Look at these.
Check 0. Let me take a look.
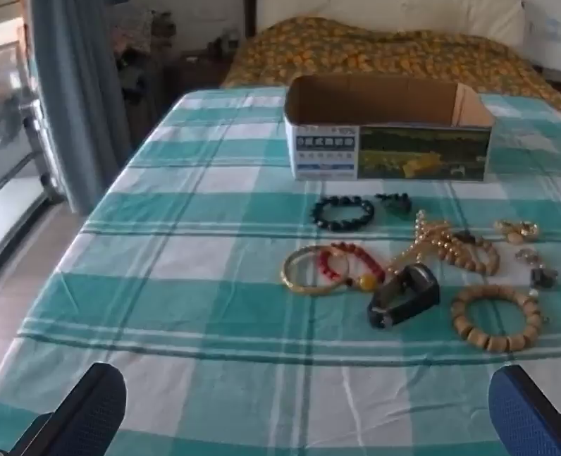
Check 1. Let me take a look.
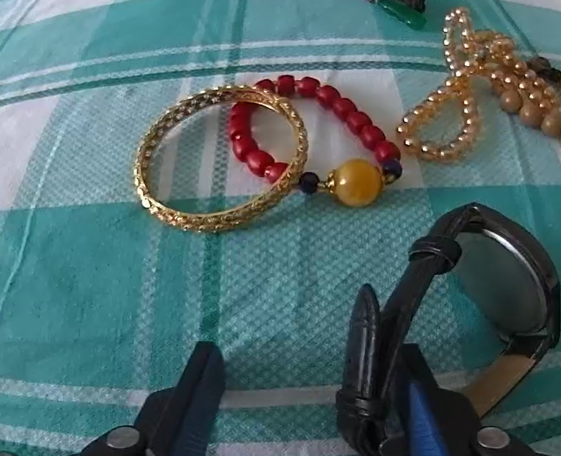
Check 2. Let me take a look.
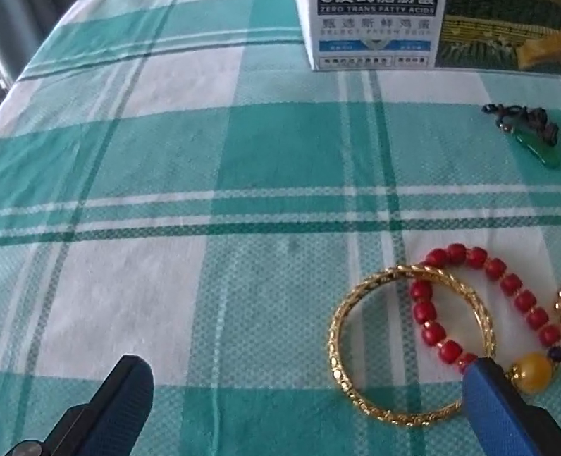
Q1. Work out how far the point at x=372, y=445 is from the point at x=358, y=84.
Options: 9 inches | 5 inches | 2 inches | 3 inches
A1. 9 inches

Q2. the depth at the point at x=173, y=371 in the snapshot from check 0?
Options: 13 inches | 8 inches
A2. 13 inches

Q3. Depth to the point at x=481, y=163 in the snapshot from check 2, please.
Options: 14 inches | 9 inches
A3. 9 inches

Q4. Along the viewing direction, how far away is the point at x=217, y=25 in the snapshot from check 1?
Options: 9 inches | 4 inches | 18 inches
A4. 9 inches

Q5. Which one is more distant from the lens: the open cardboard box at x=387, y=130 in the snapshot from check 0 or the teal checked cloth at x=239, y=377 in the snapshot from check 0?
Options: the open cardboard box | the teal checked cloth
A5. the open cardboard box

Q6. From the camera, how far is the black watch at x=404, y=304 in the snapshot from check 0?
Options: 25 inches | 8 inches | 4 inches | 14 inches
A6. 14 inches

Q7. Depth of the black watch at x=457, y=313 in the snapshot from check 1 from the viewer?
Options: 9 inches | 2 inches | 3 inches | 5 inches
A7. 5 inches

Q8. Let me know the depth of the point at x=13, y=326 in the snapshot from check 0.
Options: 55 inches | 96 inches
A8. 55 inches

